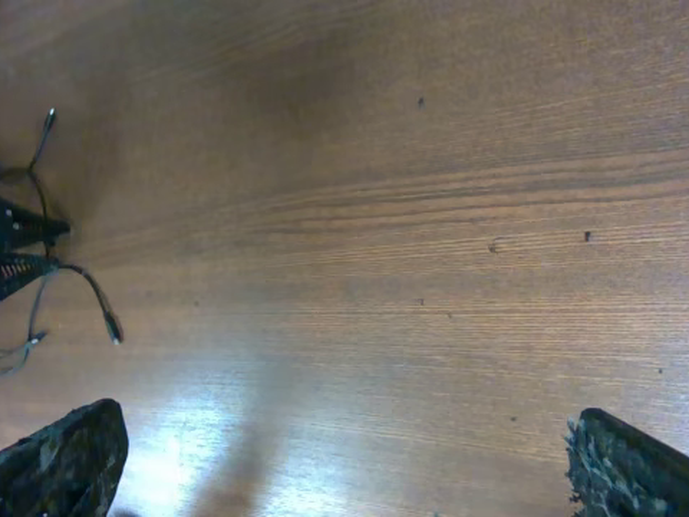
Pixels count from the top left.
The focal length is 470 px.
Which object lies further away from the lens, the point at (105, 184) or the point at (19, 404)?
The point at (19, 404)
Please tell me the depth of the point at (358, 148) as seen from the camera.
About 37.9cm
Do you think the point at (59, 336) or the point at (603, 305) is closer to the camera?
The point at (603, 305)
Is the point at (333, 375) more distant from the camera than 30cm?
Yes
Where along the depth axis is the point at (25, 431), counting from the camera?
About 63.6cm
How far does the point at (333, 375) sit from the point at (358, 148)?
About 19.3cm
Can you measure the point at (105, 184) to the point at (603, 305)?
About 50.7cm
